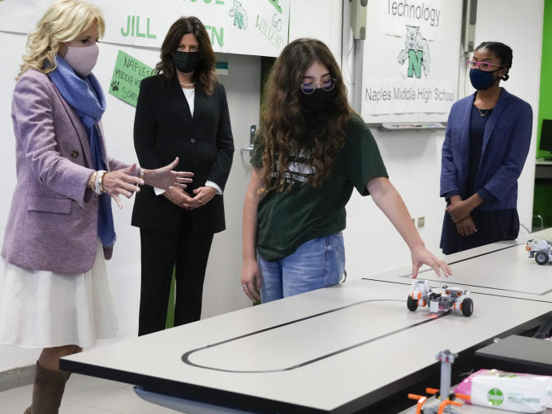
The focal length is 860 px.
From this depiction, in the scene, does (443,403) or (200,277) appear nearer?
(443,403)

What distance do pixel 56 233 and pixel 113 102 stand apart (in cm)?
162

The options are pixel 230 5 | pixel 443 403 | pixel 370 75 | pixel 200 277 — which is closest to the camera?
pixel 443 403

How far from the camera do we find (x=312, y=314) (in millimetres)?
2367

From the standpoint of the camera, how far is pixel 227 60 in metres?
5.01

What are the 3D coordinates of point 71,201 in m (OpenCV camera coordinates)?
(-0.66, -0.02, 2.75)

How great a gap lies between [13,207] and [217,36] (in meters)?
2.23

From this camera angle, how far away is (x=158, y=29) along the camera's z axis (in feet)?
14.3

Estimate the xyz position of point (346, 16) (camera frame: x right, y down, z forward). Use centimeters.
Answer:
(47, -128, 574)

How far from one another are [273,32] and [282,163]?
2514 millimetres

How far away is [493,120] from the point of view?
3784 mm

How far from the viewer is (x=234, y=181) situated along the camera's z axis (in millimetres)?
5133

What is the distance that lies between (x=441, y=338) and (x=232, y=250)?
314 centimetres

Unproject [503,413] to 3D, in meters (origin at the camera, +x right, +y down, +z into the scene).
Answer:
(0.45, 0.41, 1.70)

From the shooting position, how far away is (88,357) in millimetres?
1915

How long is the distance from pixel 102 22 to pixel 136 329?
2.05m

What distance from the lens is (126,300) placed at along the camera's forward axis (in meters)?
4.39

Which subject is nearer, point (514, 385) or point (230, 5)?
point (514, 385)

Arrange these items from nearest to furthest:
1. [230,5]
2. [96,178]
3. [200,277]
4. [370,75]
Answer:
[96,178] < [200,277] < [230,5] < [370,75]

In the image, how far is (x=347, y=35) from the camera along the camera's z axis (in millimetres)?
5770

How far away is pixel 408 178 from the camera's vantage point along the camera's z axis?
6.49 metres

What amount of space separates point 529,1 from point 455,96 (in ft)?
4.24
